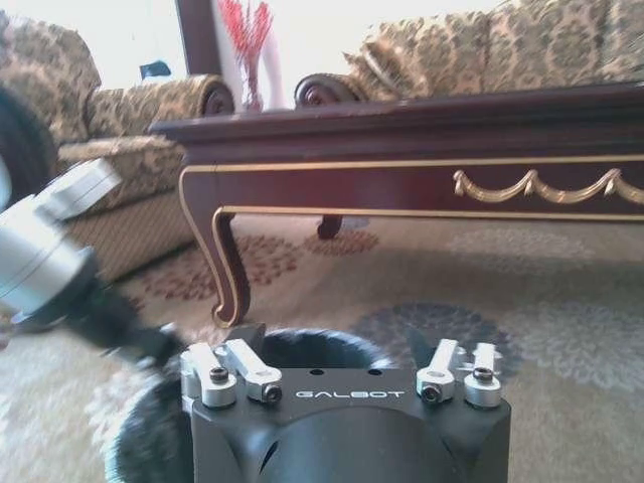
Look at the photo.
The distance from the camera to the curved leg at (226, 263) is 940 millimeters.
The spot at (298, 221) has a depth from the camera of 1862 millimeters.
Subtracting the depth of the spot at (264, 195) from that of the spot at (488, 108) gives -237 millimeters.
